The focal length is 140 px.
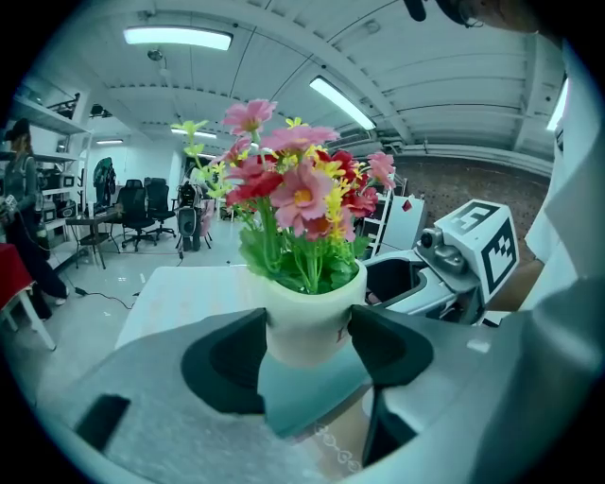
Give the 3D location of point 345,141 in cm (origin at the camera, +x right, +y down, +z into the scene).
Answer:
(90.0, -226.4, 280.9)

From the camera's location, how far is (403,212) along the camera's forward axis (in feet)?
6.656

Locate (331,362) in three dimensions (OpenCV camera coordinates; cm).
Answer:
(4.5, 21.7, 20.5)

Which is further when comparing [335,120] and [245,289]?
[335,120]

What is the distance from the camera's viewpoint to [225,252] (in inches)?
92.51

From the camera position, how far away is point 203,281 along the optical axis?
36.2 centimetres

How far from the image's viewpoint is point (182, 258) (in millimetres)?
1780

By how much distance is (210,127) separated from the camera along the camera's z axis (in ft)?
9.770

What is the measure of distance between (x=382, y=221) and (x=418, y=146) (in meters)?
1.549

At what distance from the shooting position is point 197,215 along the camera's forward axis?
1.971 metres

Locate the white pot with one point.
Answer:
(307,322)

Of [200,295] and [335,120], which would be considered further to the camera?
[335,120]

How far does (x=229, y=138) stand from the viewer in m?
3.613

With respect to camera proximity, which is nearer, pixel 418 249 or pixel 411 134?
pixel 418 249

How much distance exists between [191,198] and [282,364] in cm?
255.3

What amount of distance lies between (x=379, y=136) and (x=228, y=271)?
3.520 m

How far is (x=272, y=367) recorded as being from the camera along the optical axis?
0.182 meters

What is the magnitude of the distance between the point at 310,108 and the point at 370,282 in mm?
3213
